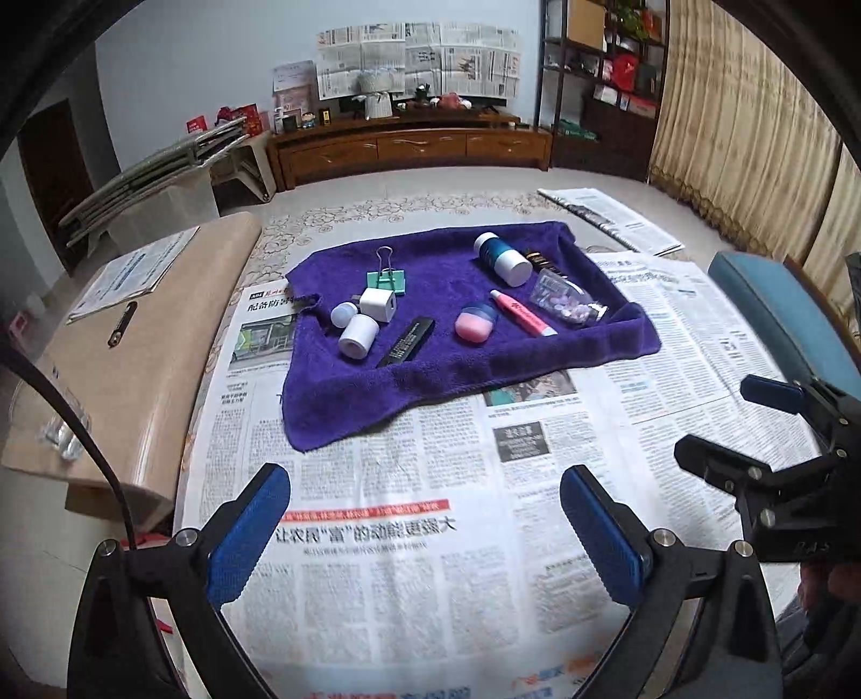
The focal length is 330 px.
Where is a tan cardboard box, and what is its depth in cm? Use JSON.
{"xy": [145, 366], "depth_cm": 25.6}
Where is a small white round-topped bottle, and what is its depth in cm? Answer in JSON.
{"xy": [344, 315], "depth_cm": 31.0}
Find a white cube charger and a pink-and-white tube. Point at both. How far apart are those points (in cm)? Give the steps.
White cube charger: at (378, 305), depth: about 31.4 cm
Pink-and-white tube: at (523, 312), depth: about 32.2 cm
Difference across the image: about 14.6 cm
Depth difference = 32.2 - 31.4 = 0.8 cm
Total distance = sqrt(difference across the image^2 + depth difference^2) = sqrt(14.6^2 + 0.8^2) = 14.6 cm
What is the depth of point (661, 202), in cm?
177.4
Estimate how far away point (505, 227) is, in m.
0.399
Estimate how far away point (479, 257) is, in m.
0.403
